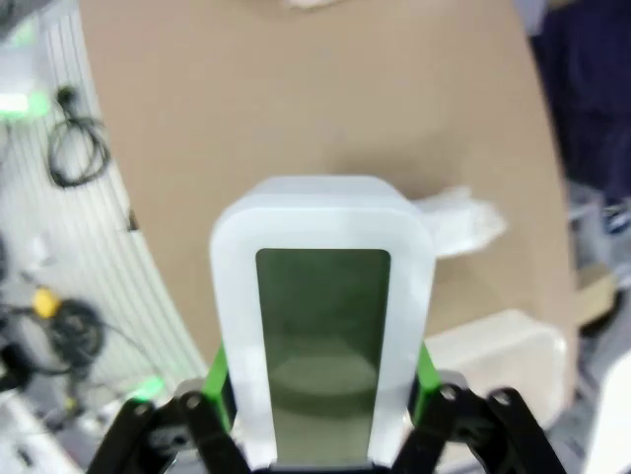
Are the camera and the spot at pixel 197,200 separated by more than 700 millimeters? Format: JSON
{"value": false}
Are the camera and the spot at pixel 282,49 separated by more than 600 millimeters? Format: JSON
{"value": false}
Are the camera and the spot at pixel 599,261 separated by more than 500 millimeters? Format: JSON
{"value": true}
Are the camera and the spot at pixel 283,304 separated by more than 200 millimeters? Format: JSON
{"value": false}
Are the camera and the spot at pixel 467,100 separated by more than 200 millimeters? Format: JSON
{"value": true}
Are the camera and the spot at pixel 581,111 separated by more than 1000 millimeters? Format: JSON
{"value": false}
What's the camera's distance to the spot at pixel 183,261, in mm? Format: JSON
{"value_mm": 476}
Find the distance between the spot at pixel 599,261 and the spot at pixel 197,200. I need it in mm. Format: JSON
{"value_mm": 1646}
